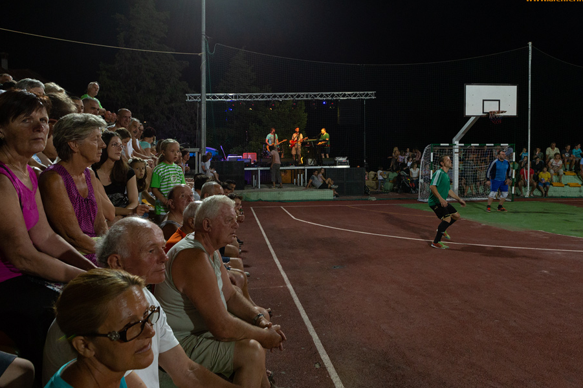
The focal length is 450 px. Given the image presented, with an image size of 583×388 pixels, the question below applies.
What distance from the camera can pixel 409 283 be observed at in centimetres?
693

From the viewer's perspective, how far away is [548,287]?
6.67 meters

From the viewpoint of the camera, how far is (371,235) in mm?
11514

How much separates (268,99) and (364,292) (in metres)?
18.2

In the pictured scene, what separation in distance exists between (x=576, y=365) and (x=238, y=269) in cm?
361

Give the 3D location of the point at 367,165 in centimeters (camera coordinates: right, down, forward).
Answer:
(468, -178, 2782)

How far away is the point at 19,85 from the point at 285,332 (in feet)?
12.2

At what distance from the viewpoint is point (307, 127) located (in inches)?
1544

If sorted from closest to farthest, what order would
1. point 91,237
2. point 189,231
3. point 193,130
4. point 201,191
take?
point 91,237 → point 189,231 → point 201,191 → point 193,130

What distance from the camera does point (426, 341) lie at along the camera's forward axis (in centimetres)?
468

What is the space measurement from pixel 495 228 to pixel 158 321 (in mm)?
12015

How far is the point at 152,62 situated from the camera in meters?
35.9

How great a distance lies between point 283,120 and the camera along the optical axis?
38.3 metres

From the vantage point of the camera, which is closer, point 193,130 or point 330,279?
point 330,279

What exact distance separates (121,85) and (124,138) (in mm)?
31348

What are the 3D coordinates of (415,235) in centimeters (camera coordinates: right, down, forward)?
(313, 105, 1135)

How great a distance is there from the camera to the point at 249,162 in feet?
77.0

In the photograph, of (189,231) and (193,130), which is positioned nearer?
(189,231)

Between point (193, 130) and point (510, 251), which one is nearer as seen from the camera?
point (510, 251)

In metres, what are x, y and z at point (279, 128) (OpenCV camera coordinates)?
(-0.99, -5.61, 38.40)

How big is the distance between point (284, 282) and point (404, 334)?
261 centimetres

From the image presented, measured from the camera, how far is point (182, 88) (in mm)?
37927

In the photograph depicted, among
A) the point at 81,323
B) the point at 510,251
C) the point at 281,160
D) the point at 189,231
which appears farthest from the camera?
the point at 281,160
